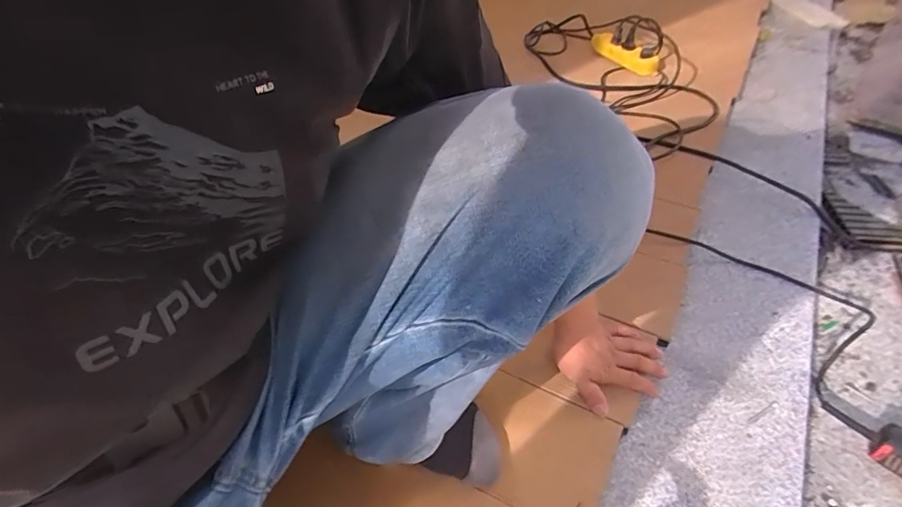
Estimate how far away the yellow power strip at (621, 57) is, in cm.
124.9
